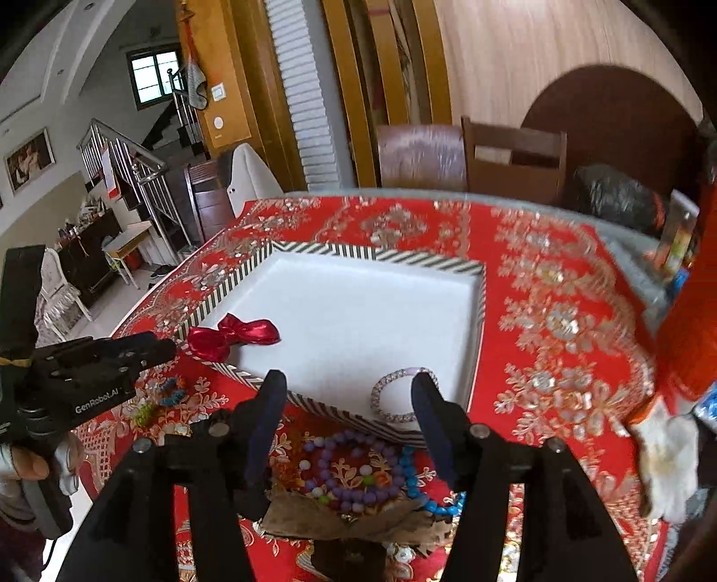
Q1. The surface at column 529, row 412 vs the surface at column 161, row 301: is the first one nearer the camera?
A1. Yes.

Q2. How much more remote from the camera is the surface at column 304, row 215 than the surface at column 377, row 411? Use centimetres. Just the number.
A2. 36.5

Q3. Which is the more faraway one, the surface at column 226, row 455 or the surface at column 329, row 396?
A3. surface at column 329, row 396

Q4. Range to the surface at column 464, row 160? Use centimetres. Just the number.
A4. 80.2

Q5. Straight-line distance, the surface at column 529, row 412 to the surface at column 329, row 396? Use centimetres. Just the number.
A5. 18.9

